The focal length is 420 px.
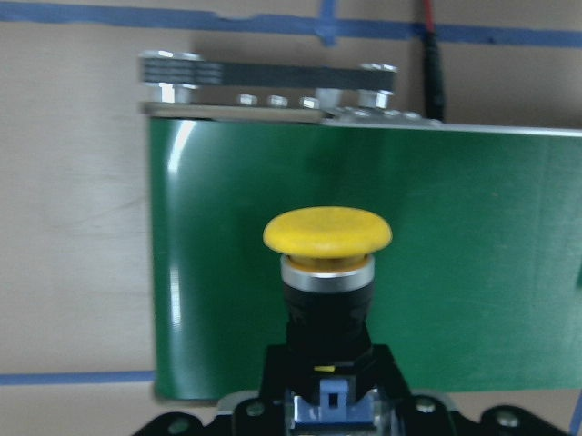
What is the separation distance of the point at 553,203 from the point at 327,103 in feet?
0.391

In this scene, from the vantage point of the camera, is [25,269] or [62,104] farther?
[25,269]

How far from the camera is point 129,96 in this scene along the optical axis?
242 millimetres

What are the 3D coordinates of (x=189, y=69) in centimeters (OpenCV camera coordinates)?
(-4.6, -6.7, 18.7)

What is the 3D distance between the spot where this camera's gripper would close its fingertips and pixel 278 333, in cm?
5.2

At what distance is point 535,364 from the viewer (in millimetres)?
229

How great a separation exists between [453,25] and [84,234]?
25.6cm

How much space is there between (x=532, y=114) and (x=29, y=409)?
39.8 centimetres

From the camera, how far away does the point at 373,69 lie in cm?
21.4

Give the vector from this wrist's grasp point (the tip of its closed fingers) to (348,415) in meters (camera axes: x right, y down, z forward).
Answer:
(0.005, 0.003, -0.030)

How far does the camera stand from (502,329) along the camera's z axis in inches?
8.66

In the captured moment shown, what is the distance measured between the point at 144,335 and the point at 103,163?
0.396 feet

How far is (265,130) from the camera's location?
0.180 m

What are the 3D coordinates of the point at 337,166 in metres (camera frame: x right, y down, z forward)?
(0.020, -0.024, 0.187)

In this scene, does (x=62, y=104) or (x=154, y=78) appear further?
(x=62, y=104)

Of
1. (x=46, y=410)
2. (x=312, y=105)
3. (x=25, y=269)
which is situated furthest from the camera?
(x=46, y=410)

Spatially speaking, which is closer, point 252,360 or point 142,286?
point 252,360

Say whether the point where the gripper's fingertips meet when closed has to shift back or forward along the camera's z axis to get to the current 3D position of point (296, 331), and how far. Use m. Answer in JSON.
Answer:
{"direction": "back", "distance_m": 0.022}

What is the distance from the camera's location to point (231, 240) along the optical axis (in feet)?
0.633

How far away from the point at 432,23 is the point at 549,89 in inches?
3.44

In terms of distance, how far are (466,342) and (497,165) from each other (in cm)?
9.3

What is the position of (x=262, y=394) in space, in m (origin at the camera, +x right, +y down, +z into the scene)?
(-0.009, 0.050, 0.121)

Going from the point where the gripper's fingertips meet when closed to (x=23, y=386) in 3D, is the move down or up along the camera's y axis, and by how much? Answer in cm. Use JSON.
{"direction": "down", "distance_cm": 6.0}

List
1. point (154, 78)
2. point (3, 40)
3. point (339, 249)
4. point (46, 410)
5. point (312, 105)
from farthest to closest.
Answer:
point (46, 410), point (3, 40), point (312, 105), point (154, 78), point (339, 249)

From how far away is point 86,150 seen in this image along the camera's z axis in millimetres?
249

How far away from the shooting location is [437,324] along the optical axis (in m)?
0.215

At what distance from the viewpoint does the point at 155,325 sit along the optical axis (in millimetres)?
204
